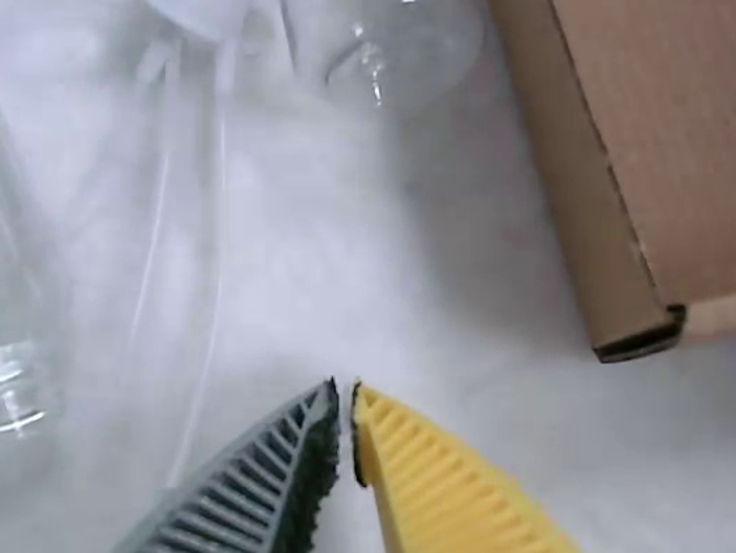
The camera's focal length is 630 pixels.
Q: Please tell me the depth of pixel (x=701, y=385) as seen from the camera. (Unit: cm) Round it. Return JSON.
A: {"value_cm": 15}
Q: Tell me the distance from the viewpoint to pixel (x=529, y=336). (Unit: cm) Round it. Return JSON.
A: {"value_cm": 15}
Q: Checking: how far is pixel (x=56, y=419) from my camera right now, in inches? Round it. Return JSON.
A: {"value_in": 6}
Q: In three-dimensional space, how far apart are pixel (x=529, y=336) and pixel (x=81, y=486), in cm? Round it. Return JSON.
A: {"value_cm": 11}
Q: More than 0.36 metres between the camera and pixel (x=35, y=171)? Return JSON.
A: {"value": false}
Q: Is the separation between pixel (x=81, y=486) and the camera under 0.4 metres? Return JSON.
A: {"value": true}
